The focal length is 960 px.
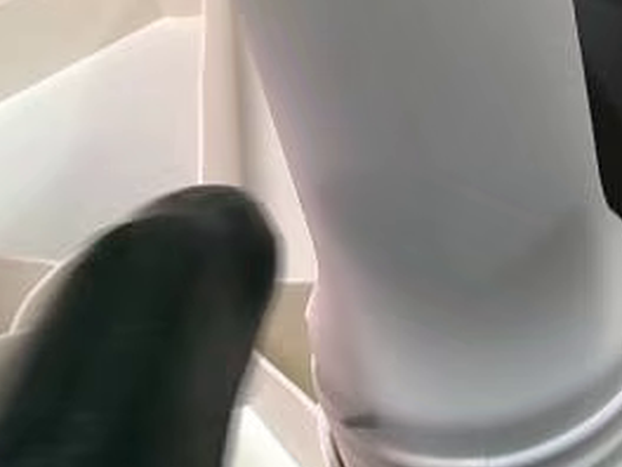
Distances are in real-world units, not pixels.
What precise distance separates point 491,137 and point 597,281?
0.03m

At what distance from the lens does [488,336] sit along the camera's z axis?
0.378ft

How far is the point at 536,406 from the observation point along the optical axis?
0.389 ft

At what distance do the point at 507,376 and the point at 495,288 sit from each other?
0.48 inches

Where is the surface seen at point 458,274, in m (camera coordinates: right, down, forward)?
(0.017, 0.005, 0.110)

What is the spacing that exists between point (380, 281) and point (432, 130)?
2.3cm

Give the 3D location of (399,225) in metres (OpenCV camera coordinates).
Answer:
(0.010, -0.001, 0.107)

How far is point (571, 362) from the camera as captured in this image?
0.12 metres

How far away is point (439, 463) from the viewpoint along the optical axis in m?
0.12

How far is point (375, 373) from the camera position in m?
0.12

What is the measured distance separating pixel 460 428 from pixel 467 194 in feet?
0.11

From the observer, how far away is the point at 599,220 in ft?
0.38

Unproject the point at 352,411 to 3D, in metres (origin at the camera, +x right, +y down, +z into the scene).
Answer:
(0.006, 0.023, 0.130)

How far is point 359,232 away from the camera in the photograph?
111 mm

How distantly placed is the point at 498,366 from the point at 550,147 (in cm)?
2.8

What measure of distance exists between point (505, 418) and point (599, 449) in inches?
0.55

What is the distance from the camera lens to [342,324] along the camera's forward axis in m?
0.12

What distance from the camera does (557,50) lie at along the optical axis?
0.331ft
